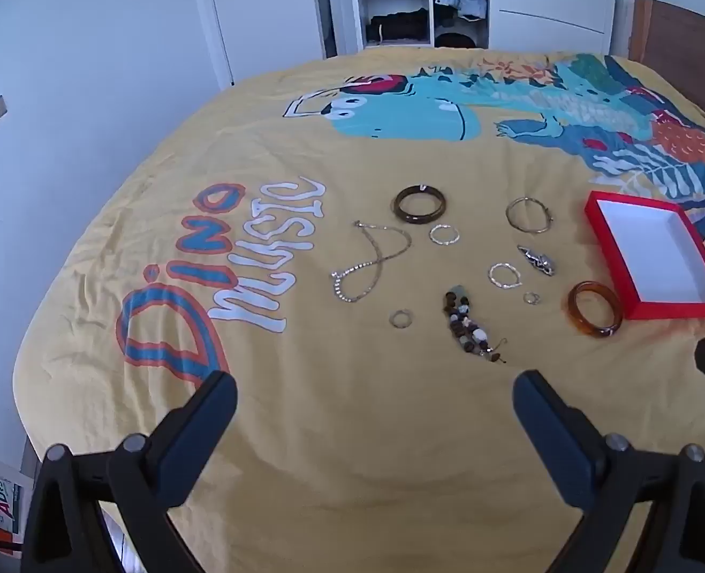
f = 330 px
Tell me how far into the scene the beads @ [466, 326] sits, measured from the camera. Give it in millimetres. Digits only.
320
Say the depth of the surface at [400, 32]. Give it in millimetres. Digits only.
1347
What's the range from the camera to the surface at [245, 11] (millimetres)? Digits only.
1505
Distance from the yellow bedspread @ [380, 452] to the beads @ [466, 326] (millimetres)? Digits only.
152
